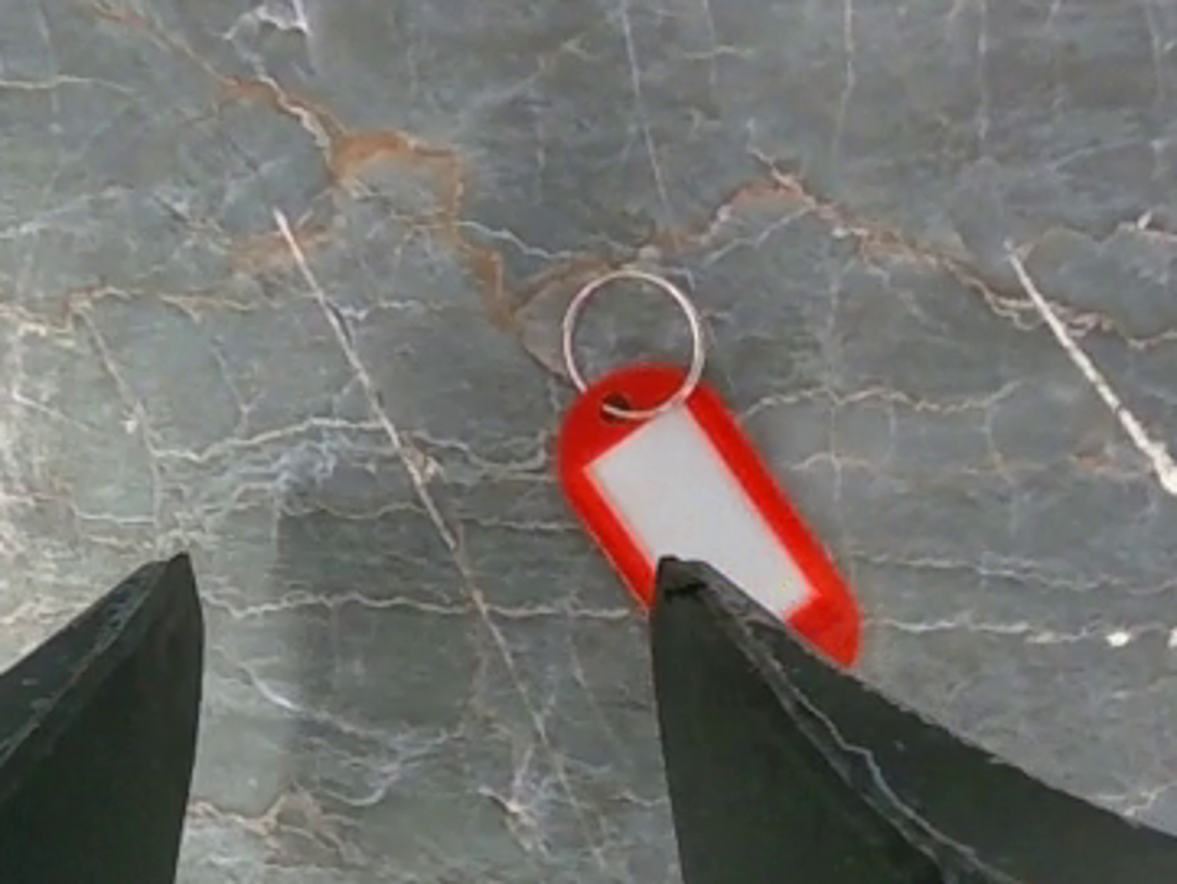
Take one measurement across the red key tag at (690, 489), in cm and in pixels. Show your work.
Actual size ≈ 2.2 cm
Edges: (598, 540), (755, 454)
Apparent size = √((755 − 598)² + (540 − 454)²) = 179 px
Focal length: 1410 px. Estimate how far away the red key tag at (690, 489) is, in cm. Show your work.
Depth = focal length × actual size ÷ apparent size = 1410 × 2.2 ÷ 179 = 17.3 cm
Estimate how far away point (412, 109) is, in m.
0.170
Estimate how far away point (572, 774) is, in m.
0.177
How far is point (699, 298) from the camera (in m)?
0.172
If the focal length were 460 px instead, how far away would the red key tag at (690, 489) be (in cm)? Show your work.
Depth = focal length × actual size ÷ apparent size = 460 × 2.2 ÷ 179 = 5.7 cm
